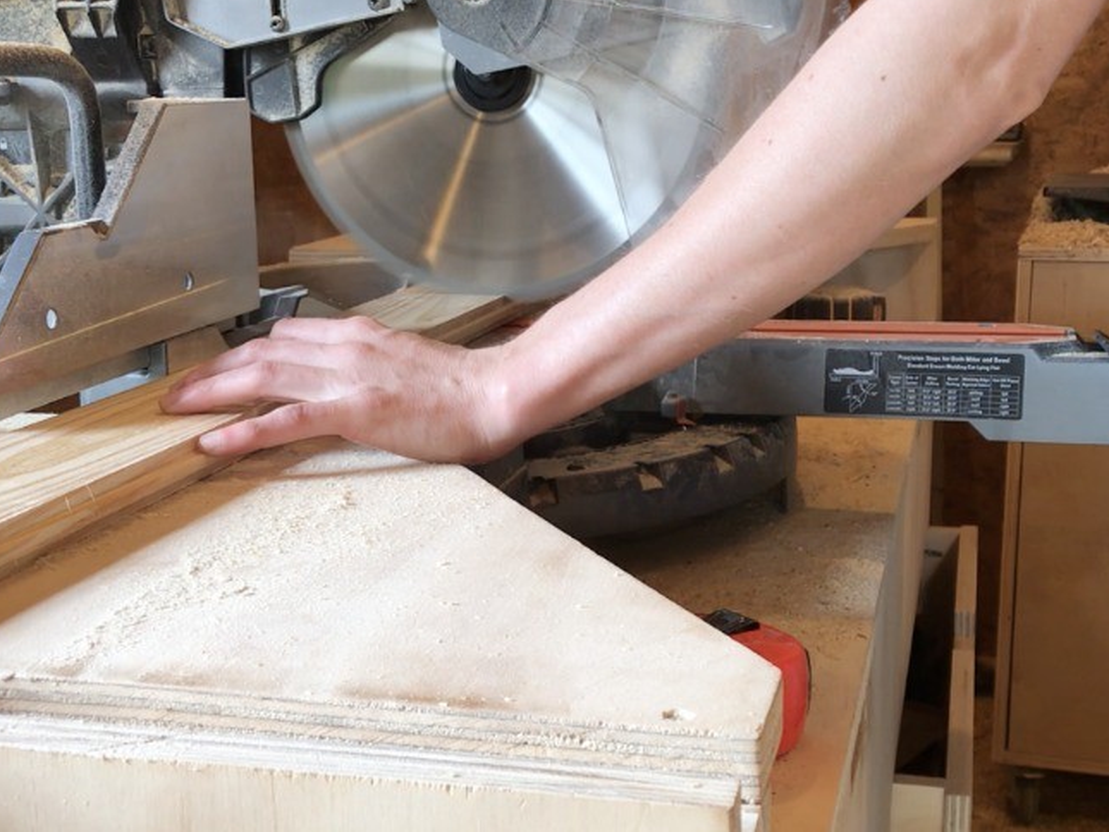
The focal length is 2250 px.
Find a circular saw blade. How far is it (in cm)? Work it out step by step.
Pixel: (458, 171)
Edge pixels: (320, 109), (623, 243)
Apparent size = √((623 − 320)² + (243 − 109)²) = 331 px
Real size ≈ 21.2 cm
Depth = focal length × real size / apparent size = 2250 × 21.2 / 331 = 144.1 cm
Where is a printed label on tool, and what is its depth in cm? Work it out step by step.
Pixel: (924, 384)
Edge pixels: (827, 382), (1023, 385)
Apparent size = √((1023 − 827)² + (385 − 382)²) = 196 px
Real size ≈ 10.9 cm
Depth = focal length × real size / apparent size = 2250 × 10.9 / 196 = 125.1 cm
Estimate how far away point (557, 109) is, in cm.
140.0
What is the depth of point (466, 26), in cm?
132.9
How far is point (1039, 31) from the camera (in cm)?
104.9
